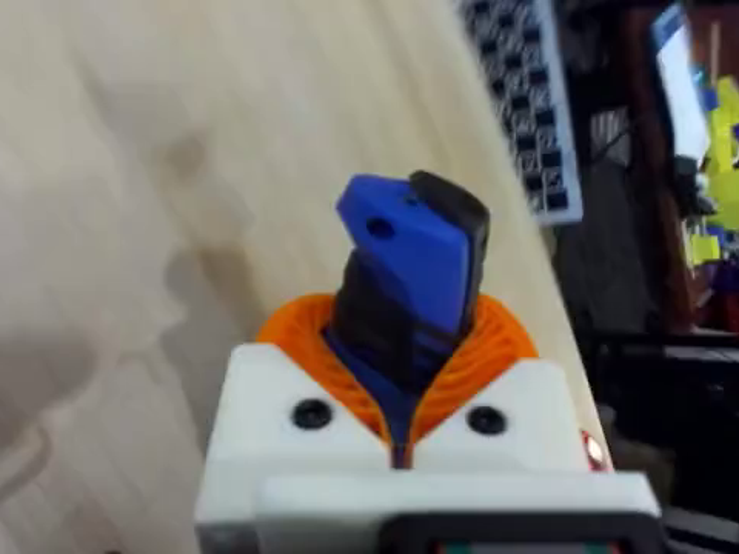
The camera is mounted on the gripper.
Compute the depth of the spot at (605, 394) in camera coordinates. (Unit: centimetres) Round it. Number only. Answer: 243
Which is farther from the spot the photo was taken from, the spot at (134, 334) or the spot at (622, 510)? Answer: spot at (134, 334)
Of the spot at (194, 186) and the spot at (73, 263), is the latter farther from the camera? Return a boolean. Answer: false
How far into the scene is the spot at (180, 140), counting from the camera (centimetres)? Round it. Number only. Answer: 27
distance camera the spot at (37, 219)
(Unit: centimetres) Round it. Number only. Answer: 22
